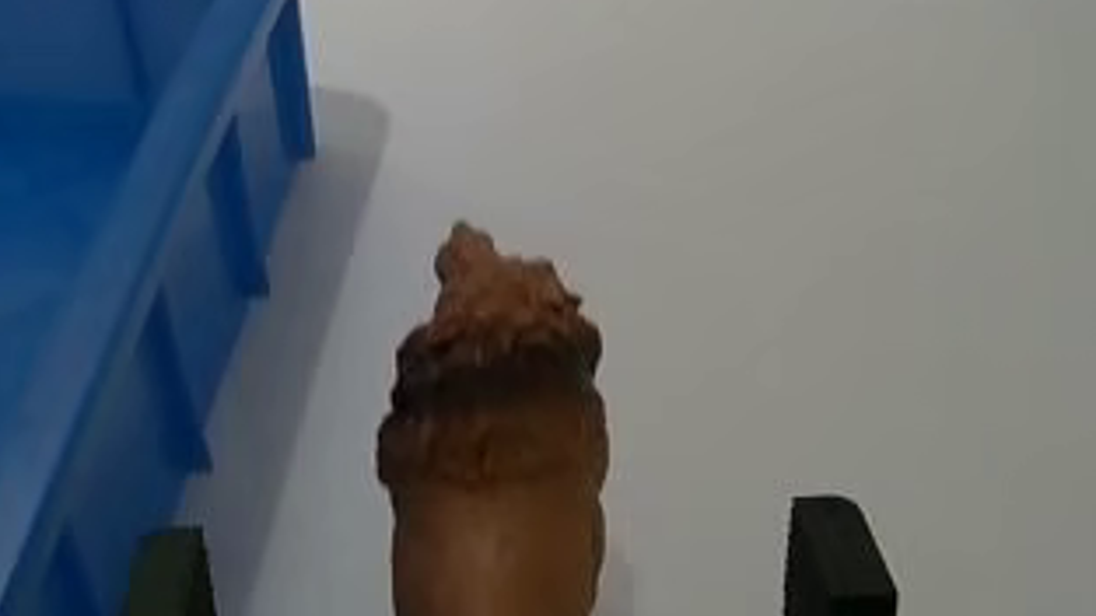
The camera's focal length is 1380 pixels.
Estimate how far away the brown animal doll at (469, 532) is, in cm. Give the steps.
Physical size ≈ 3.0 cm
Edge pixels: (393, 532), (604, 532)
Apparent size = 604 - 393 = 211 px
Depth = focal length * physical size / apparent size = 1380 * 3.0 / 211 = 19.6 cm
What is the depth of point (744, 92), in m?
0.350
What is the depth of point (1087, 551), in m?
0.246
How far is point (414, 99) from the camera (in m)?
0.351
